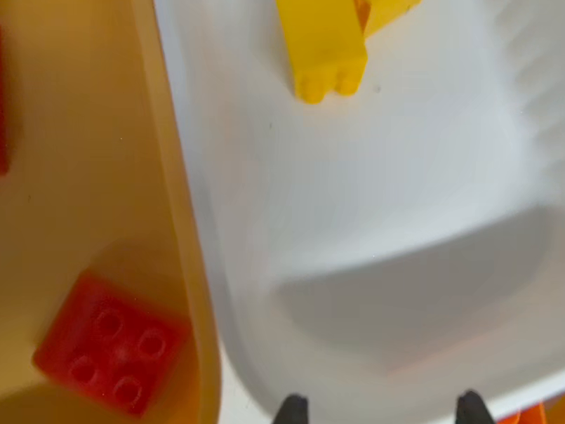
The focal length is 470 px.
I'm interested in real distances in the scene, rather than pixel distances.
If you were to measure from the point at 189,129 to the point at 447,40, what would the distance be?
0.461ft

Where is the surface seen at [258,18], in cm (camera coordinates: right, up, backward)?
(-1.0, 8.7, -22.3)

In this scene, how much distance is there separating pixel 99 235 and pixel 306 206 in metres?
0.084

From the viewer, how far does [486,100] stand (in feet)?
0.711

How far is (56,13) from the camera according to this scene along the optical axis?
0.738 feet

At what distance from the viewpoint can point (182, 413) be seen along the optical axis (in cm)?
20.0

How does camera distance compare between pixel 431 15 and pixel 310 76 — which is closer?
pixel 310 76

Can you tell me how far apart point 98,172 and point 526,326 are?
190 millimetres

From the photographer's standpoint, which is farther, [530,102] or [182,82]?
[530,102]

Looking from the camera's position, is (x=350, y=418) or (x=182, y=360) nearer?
(x=350, y=418)

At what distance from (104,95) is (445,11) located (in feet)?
0.540

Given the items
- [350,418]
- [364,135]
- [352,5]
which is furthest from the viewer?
[364,135]

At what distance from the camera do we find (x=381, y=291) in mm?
210

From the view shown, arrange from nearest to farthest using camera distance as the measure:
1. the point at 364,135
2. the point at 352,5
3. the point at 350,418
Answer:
the point at 350,418 < the point at 352,5 < the point at 364,135

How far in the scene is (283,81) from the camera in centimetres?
22.0

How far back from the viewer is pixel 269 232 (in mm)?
213

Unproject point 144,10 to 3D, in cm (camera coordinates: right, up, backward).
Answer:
(-4.3, 6.2, -15.9)

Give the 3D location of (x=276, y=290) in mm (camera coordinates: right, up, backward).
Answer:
(0, -30, -210)

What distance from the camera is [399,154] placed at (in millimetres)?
216

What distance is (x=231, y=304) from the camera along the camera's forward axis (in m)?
0.150

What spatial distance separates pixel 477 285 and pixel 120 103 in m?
0.176

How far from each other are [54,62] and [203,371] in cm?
14.9

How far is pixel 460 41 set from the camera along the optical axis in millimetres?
220
